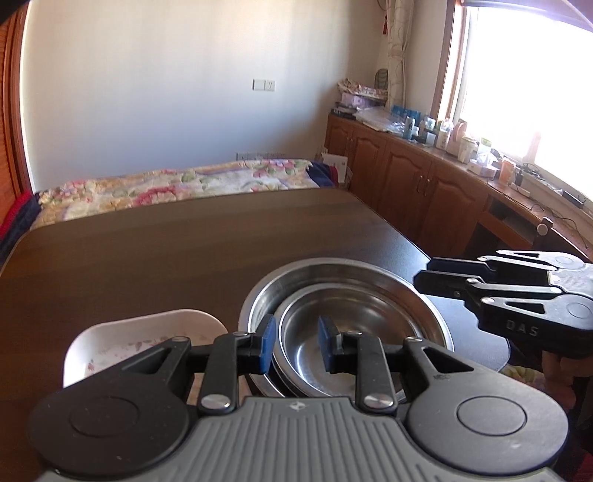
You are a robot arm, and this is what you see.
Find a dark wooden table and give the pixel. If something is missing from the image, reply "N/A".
(167, 252)
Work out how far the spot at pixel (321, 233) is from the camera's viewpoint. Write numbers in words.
Forty-three centimetres
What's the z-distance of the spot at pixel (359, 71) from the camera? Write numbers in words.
One hundred ninety-seven centimetres
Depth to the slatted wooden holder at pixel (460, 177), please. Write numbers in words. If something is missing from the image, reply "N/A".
N/A
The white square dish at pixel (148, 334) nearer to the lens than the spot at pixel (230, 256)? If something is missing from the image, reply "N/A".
Yes
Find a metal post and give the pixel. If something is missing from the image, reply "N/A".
N/A
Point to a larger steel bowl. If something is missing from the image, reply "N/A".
(334, 269)
